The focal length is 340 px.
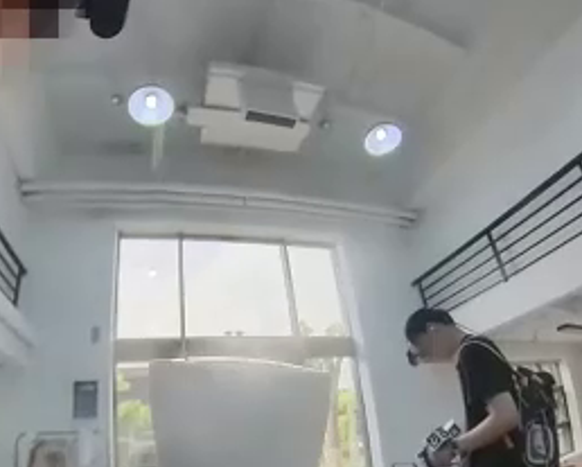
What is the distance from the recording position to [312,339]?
5809 millimetres

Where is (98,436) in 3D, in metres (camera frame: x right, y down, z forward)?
(-2.499, 2.471, 3.379)

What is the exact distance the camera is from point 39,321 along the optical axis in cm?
400.6

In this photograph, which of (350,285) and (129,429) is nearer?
(129,429)

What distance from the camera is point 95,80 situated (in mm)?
4875

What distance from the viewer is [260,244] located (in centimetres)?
660.8

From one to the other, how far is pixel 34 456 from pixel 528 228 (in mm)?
7502

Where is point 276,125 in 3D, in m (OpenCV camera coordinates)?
(-0.182, -1.505, 4.984)

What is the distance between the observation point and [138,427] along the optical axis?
3866 mm

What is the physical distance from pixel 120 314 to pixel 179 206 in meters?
2.187

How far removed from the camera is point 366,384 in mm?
5375

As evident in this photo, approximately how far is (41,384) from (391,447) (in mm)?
5468

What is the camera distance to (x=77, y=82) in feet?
15.730

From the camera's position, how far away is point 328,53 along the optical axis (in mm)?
5582

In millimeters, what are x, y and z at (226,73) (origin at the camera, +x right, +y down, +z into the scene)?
(-818, -2255, 4865)

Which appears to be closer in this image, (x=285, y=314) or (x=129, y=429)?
(x=129, y=429)

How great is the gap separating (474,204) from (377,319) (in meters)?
2.618

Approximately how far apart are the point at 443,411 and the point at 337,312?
106.19 inches

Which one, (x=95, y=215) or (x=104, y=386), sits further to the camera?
(x=95, y=215)

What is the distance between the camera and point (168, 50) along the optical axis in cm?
492.2

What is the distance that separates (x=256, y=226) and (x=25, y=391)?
4.671 m
